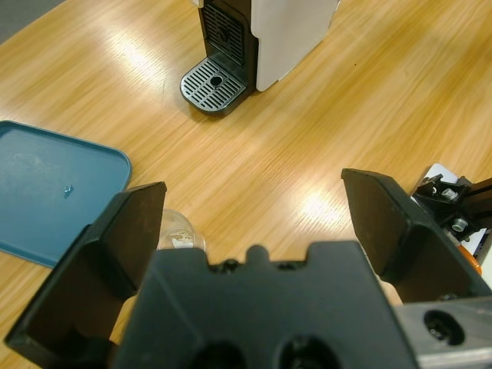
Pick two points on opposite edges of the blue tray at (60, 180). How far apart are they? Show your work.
Physical size ≈ 17.6 cm
Opposite edges: (35, 261), (68, 137)
Apparent size = √((68 - 35)² + (261 - 137)²) = 128 px
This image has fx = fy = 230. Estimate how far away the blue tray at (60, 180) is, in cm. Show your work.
Depth = focal length × physical size / apparent size = 230 × 17.6 / 128 = 31.6 cm
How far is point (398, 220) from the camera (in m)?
0.077
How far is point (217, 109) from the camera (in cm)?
33.0
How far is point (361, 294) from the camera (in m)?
0.047
